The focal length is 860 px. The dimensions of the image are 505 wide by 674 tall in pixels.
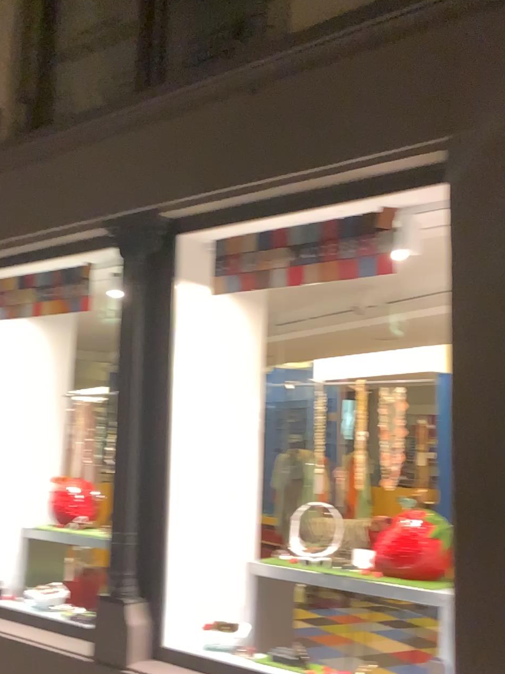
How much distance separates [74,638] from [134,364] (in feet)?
5.03

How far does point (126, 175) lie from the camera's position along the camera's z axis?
4541 millimetres

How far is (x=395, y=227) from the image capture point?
12.5ft

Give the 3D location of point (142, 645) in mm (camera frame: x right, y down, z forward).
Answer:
(-545, 1532, 4284)

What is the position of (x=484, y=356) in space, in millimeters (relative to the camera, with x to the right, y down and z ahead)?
(844, 70, 3112)

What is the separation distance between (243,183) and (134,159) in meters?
0.81

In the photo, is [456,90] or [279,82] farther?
[279,82]

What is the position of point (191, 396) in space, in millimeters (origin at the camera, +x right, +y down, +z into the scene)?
(-336, 324, 4677)

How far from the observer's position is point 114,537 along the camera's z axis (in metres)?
4.45

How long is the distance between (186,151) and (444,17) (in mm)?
1453

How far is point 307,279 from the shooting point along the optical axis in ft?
12.8

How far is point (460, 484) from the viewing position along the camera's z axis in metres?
3.11

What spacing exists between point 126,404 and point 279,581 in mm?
1210

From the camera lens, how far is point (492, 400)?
3.07 meters

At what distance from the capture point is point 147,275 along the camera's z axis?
4549 millimetres

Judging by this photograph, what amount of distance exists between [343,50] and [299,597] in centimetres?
264

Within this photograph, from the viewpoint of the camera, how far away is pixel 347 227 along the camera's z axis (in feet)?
12.8

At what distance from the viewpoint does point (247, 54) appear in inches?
158

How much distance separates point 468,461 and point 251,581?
191cm
